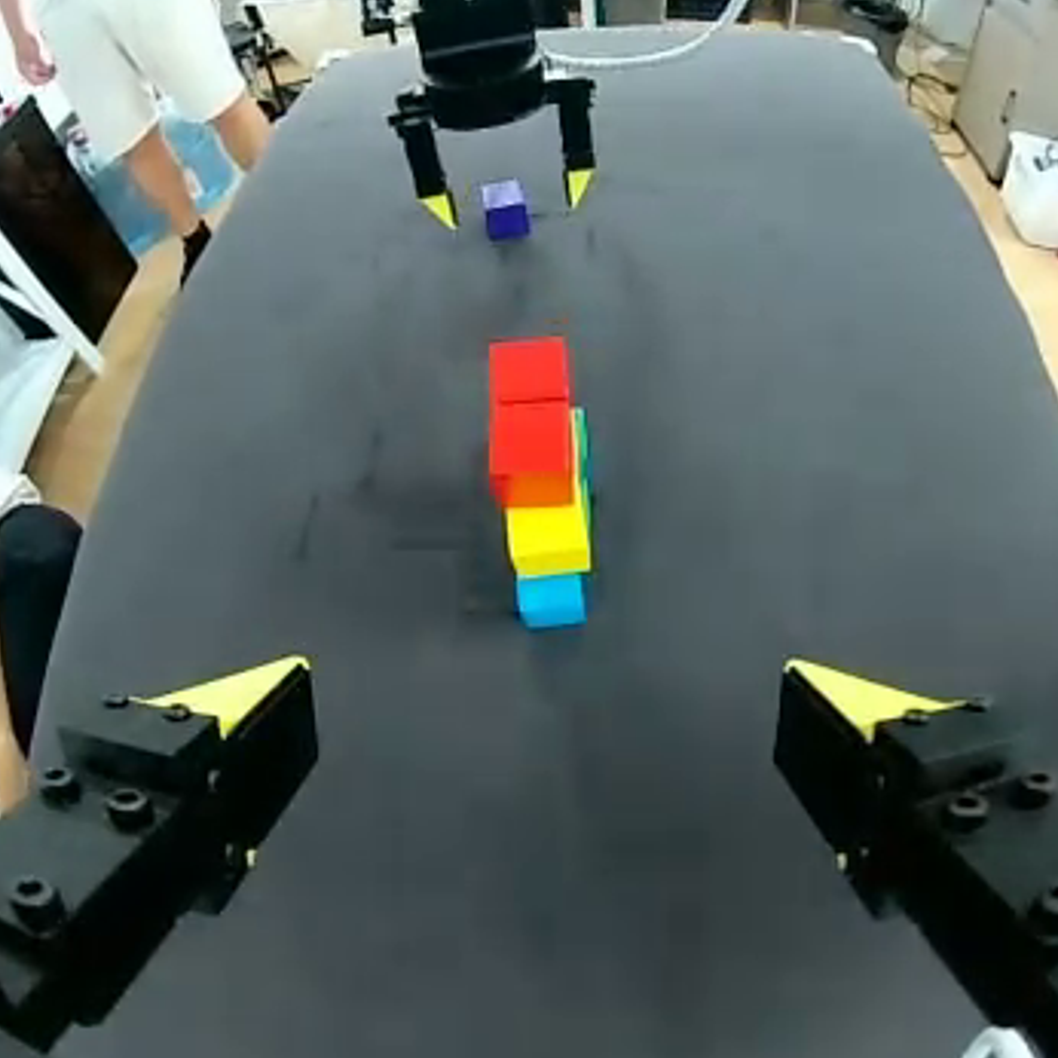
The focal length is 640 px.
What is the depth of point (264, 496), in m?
0.370
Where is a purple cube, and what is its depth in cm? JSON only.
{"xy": [503, 200], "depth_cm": 44.9}
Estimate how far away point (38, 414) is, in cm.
127.5
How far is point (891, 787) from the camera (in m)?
0.067
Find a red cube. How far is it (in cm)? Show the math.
Pixel: (530, 435)
Opposite edges: (532, 402), (532, 506)
Apparent size = 506 - 402 = 104 px
True size ≈ 3.9 cm
Distance = focal length * true size / apparent size = 640 * 3.9 / 104 = 24.0 cm
